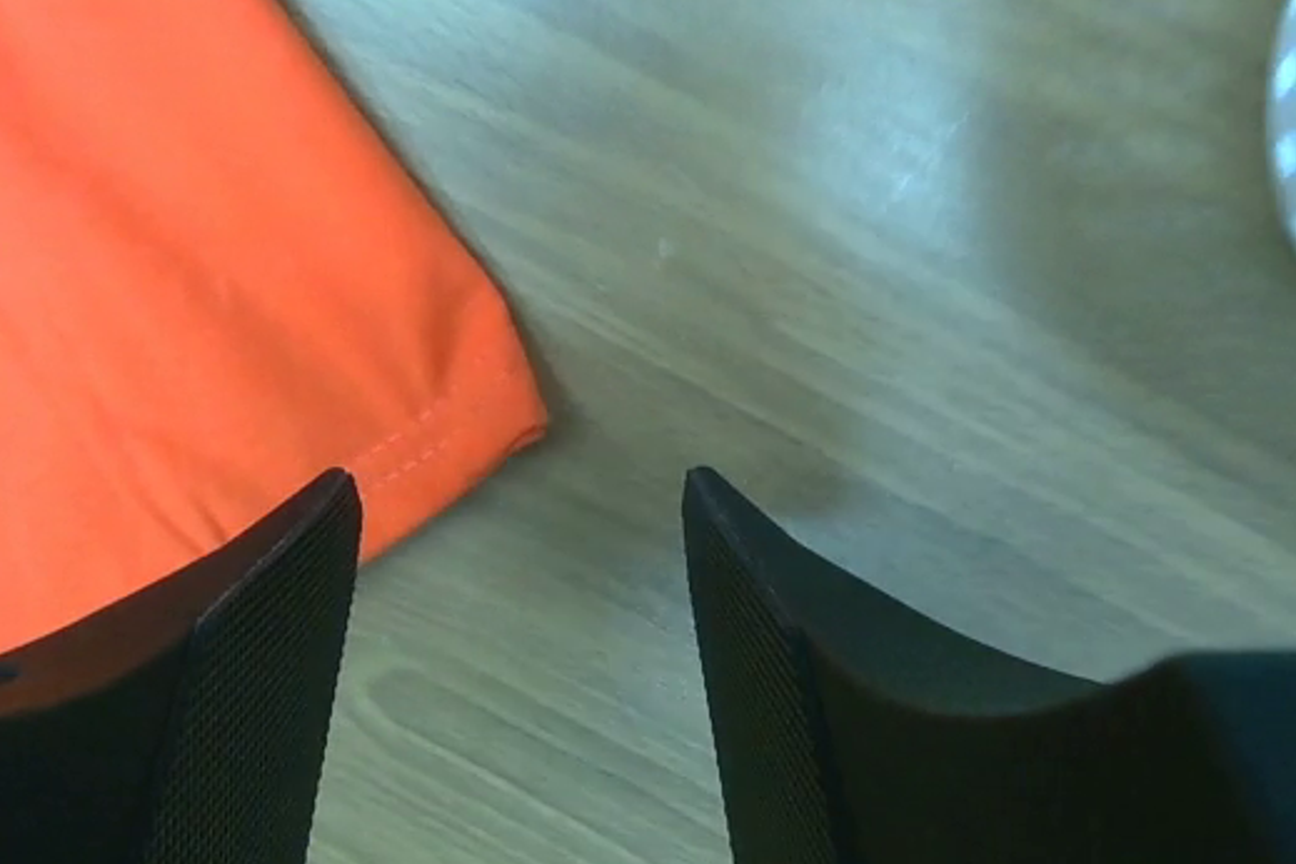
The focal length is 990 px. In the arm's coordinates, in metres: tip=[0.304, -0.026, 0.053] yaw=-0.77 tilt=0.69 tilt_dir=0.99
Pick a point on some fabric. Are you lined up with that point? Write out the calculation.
Fabric: pixel (101, 275)
Spot straight below the gripper: (553, 429)
Error right in the picture: about -0.090 m
Error up in the picture: about 0.028 m
Picture right, in the arm's axes = (cos(yaw), sin(yaw)) = (cos(-0.77), sin(-0.77)) = (0.718, -0.696)
Picture up, in the arm's axes = (-sin(yaw), cos(yaw)) = (0.696, 0.718)
Move = error right * picture right + error up * picture up = -0.090 * (0.718, -0.696) + 0.028 * (0.696, 0.718) = (-0.045, 0.083) m
Goal = tip + move = (0.304, -0.026) + (-0.045, 0.083) = (0.259, 0.057) m
Distance to move = sqrt((-0.045)^2 + 0.083^2) = 0.094 m
Lined up (within 0.02 m)? 0.094 >= 0.02, so no
